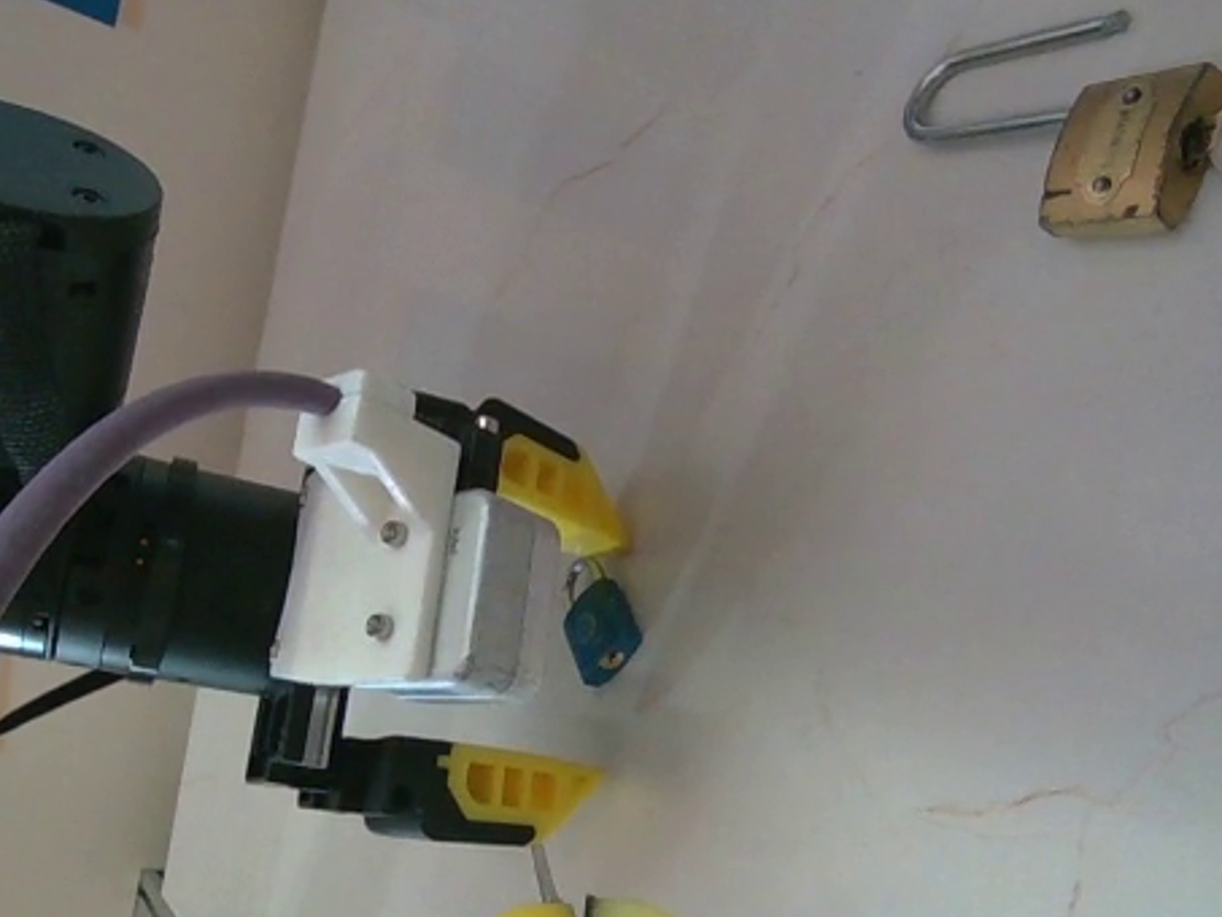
Question: The small blue padlock near column 605, row 635 is the goal; which way does the brass padlock near column 1126, row 176 move relative to the camera: farther or closer?
Answer: Farther

Question: In terms of the image's left and right, which way does the small blue padlock near column 605, row 635 go to reach the brass padlock near column 1126, row 176?
Answer: Right

Question: Check this for me: is the brass padlock near column 1126, row 176 wider than 2 inches?
Answer: No

Question: Which way, up or down in the image, would the small blue padlock near column 605, row 635 have to slide to end up at the brass padlock near column 1126, row 176?
Answer: Up

